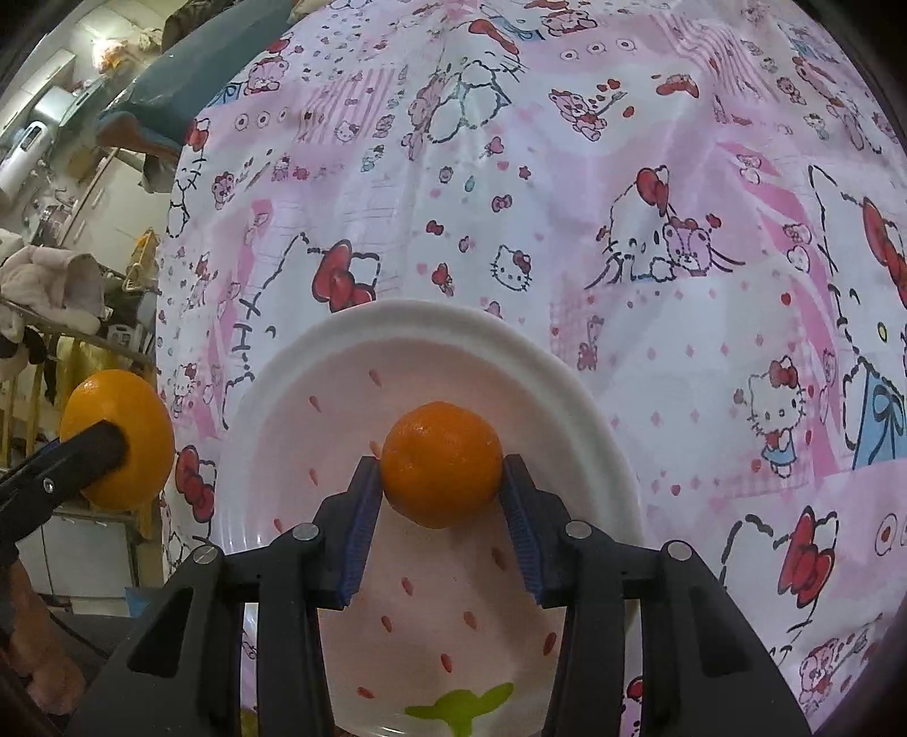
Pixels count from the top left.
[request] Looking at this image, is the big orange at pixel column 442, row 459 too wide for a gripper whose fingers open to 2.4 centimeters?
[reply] Yes
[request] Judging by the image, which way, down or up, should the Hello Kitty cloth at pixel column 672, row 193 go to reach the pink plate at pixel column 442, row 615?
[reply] Down
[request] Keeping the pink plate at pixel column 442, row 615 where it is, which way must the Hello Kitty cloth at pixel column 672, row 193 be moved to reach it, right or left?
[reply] Left
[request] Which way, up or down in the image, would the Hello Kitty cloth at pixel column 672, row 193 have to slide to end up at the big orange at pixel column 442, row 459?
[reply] Down
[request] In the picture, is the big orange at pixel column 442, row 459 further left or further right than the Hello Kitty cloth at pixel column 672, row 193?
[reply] Left
